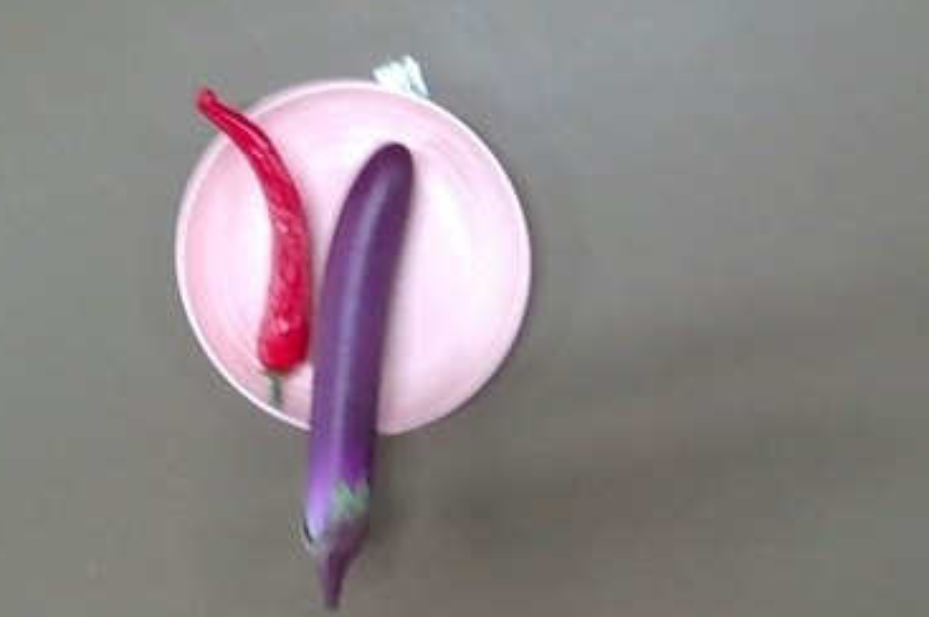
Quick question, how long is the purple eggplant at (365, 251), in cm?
~24.1cm
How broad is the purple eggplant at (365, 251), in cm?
~3.7cm
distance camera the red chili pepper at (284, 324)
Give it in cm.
~55.0cm
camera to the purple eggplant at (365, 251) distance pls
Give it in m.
~0.534m
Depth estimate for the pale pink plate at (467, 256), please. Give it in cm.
~55.7cm
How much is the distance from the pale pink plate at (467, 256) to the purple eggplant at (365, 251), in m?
~0.059m
